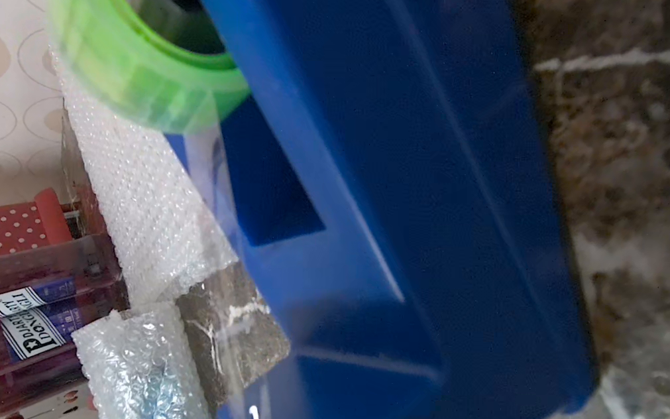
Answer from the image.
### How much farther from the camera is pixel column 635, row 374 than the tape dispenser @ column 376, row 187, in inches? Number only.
0.9

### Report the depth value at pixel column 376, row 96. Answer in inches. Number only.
2.8

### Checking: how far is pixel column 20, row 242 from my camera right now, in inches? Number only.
22.1

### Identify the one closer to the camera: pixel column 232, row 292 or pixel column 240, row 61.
pixel column 240, row 61

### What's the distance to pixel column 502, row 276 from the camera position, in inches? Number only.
3.1

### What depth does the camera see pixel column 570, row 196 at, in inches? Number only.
3.8

